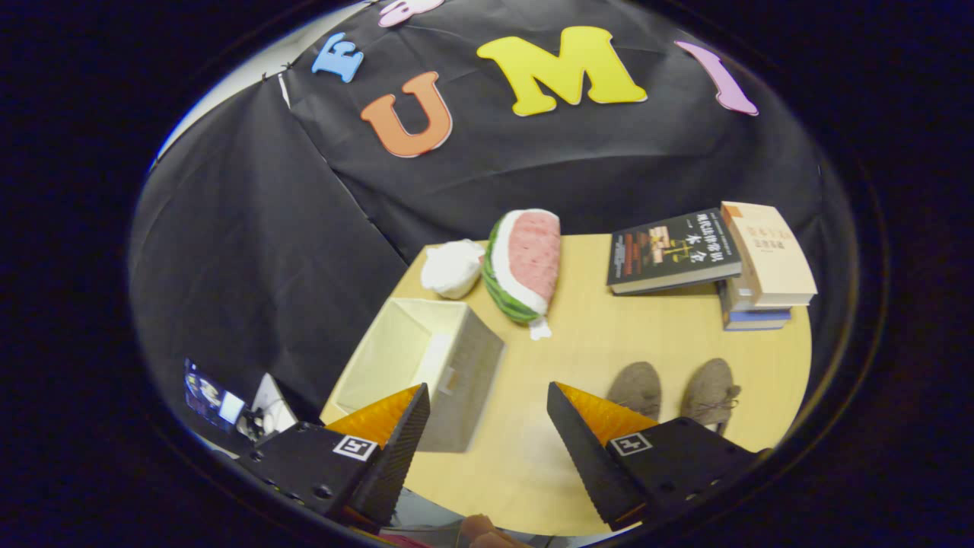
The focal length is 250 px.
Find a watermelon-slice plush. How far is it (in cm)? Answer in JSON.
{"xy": [522, 256], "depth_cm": 44.5}
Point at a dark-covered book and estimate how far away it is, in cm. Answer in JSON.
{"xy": [674, 252], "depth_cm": 35.2}
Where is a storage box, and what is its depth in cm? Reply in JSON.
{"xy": [431, 345], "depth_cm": 51.9}
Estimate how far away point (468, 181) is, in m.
0.703
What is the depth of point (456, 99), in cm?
49.1
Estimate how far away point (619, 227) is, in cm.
64.4
